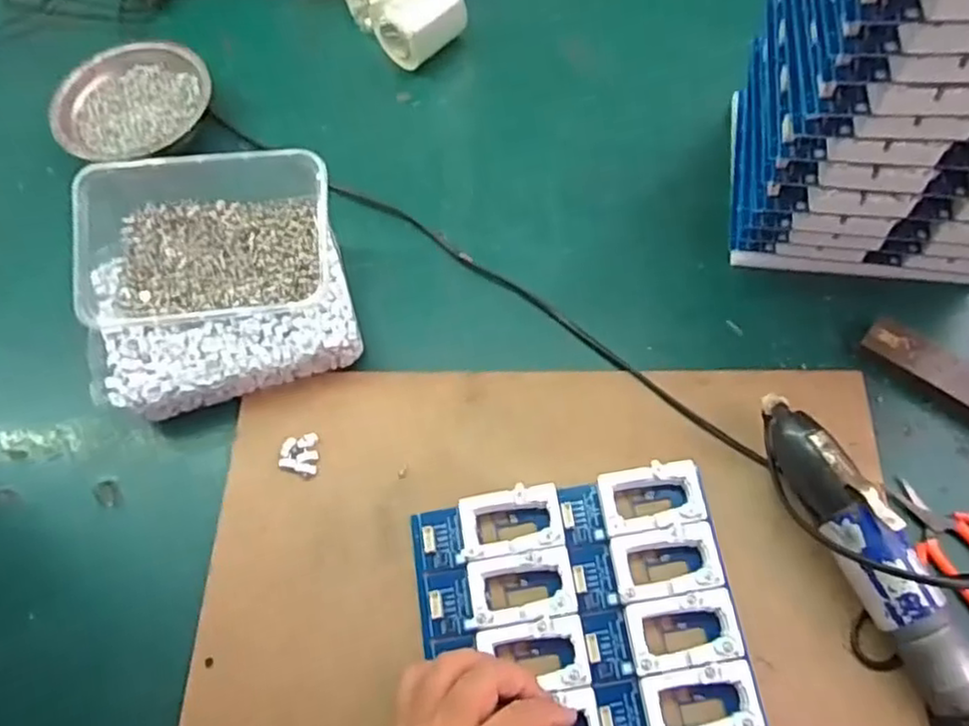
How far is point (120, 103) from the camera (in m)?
0.561
